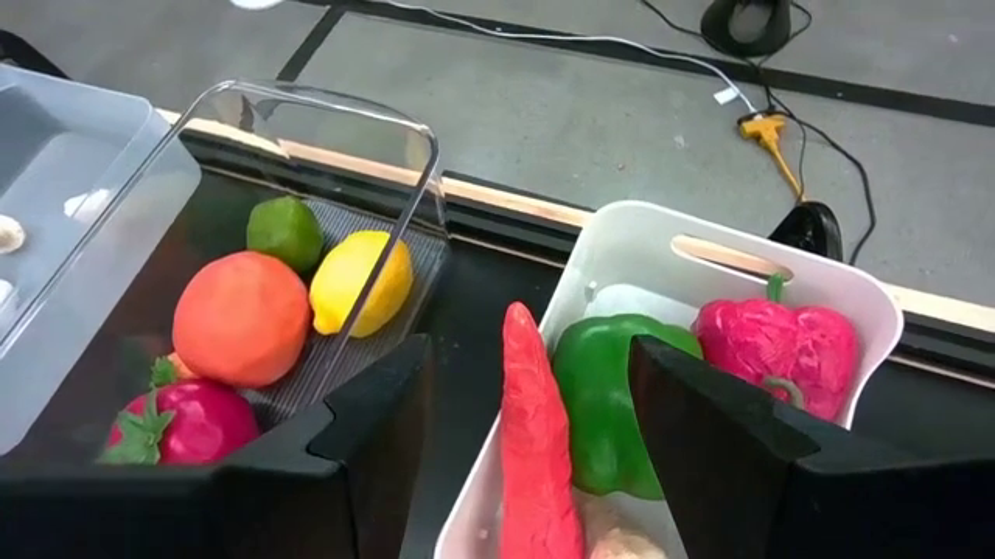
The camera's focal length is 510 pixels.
in-plane offset from the gripper axis to the strawberry at x=171, y=427 - Left 16.8 centimeters and down 9.8 centimeters
end effector to the strawberry at x=171, y=427 axial - 10.6 centimeters
